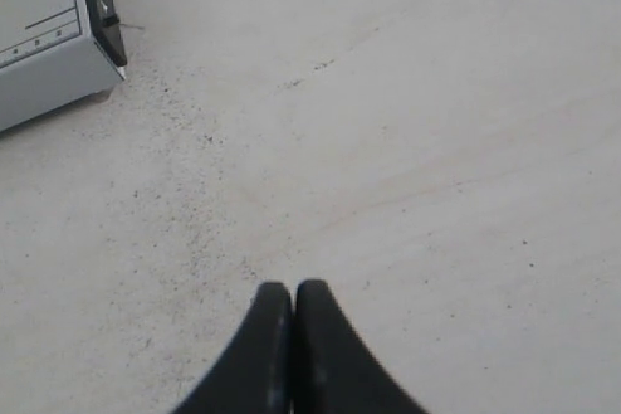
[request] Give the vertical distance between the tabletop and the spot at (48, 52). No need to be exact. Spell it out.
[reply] four centimetres
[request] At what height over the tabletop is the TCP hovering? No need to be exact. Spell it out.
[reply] nine centimetres
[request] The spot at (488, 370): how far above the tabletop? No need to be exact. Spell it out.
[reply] zero centimetres
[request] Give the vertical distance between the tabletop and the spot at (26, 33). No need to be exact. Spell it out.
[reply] four centimetres
